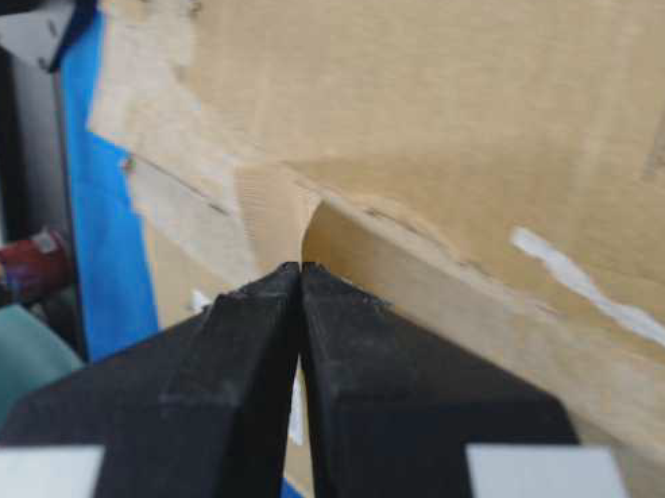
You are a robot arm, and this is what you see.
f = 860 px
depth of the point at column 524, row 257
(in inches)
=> In camera coordinates, the point at column 524, row 257 has a depth of 6.2 inches.
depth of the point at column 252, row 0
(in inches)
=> In camera coordinates, the point at column 252, row 0 has a depth of 8.3 inches.
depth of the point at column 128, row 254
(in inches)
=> In camera coordinates, the point at column 128, row 254 has a depth of 24.7 inches.
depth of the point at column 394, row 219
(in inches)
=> In camera coordinates, the point at column 394, row 219 has a depth of 7.3 inches.
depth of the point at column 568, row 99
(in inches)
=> In camera coordinates, the point at column 568, row 99 has a depth of 5.6 inches.
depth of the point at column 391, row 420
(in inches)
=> In camera coordinates, the point at column 391, row 420 has a depth of 2.8 inches.
